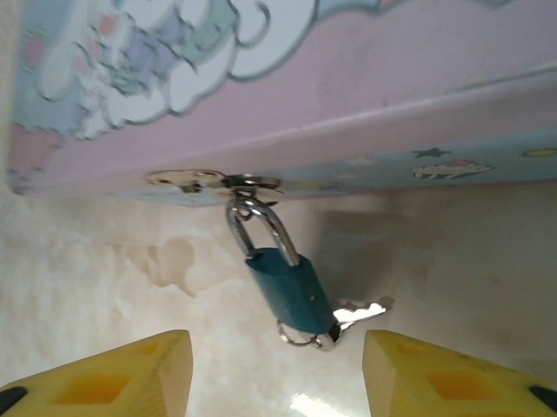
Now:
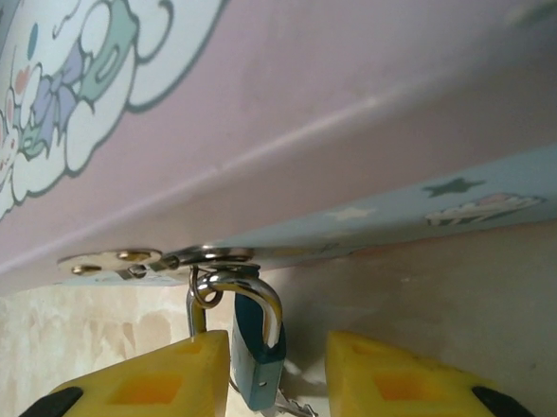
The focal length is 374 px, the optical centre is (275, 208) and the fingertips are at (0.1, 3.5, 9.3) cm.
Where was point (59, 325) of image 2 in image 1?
[80, 247]
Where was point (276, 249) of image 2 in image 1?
[298, 182]
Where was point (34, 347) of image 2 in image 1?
[54, 266]
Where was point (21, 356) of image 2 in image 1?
[40, 274]
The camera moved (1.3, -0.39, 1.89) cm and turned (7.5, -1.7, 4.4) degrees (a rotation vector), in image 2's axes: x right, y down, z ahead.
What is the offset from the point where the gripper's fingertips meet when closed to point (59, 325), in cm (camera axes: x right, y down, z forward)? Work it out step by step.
Match in image 1: (80, 247)
Lens distortion: small
Without the rotation = (80, 247) rotated by (-7.5, 1.7, -4.4) degrees = (95, 311)
Disparity in x = 95 - 59 = 36 px
Pixels from centre = 95 - 275 = -180 px
Depth = (focal length · move right - pixels from centre · move ahead) / disparity = (374 · 1.3 - (-180) · 1.89) / 36 = (486.2 - (-340.2)) / 36 = 826.4 / 36 = 23.0 cm
Right of the camera ≈ -13.5 cm
Down from the camera ≈ 7.3 cm
From the fingertips = (right, down, depth) - fingertips = (-13.5, 7.3, 23.0) - (0.1, 3.5, 9.3) = (-13.6, 3.8, 13.7) cm
If I closed now, would that point be between the fingertips? no
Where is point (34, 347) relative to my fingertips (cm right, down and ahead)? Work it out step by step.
Match in image 1: (54, 266)
Lens distortion: small
Without the rotation = (54, 266) rotated by (-7.5, 1.7, -4.4) degrees = (69, 333)
Disparity in x = 69 - 34 = 35 px
Pixels from centre = 69 - 275 = -206 px
Depth = (focal length · move right - pixels from centre · move ahead) / disparity = (374 · 1.3 - (-206) · 1.89) / 35 = (486.2 - (-389.34)) / 35 = 875.54 / 35 = 25.0 cm
Right of the camera ≈ -16.4 cm
Down from the camera ≈ 9.5 cm
From the fingertips = (right, down, depth) - fingertips = (-16.4, 9.5, 25.0) - (0.1, 3.5, 9.3) = (-16.5, 6.0, 15.7) cm
If I closed now, would that point be between the fingertips? no
